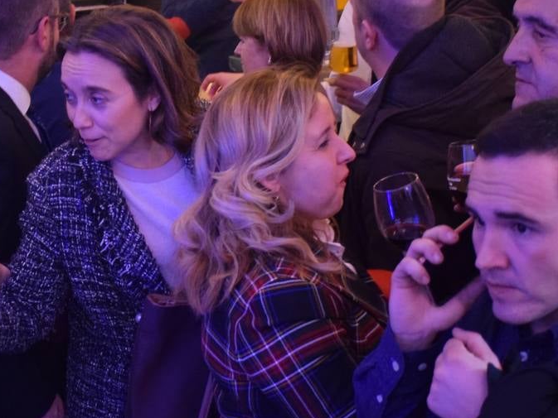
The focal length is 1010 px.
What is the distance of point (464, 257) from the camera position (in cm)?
198

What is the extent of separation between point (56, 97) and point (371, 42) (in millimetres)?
963

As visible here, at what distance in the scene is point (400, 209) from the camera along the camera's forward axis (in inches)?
76.7

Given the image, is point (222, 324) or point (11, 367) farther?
point (11, 367)

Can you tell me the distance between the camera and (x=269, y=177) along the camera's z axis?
75.2 inches

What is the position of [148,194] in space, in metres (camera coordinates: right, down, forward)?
(-0.29, -0.03, 2.22)

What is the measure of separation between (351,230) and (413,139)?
293 millimetres

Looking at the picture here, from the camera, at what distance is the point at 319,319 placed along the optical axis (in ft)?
5.94

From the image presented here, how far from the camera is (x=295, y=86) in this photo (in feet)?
6.39

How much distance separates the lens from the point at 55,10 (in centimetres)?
271

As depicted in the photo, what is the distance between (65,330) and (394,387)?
1.21m

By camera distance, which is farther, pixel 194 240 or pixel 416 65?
pixel 416 65

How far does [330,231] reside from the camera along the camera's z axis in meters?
2.09

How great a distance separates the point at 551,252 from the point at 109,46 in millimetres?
1083

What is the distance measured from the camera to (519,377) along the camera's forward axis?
1.40m

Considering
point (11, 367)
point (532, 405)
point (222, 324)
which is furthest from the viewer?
point (11, 367)

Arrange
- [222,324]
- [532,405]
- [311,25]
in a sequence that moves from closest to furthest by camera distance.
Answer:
[532,405], [222,324], [311,25]

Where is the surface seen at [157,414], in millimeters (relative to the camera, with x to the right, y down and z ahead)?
(-253, 432, 2098)

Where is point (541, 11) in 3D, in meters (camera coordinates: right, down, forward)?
(0.55, -0.42, 2.20)

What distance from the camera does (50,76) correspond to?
3.15 meters

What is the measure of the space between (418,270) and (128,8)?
99cm

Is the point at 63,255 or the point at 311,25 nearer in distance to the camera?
the point at 63,255

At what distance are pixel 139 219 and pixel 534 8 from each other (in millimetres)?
956
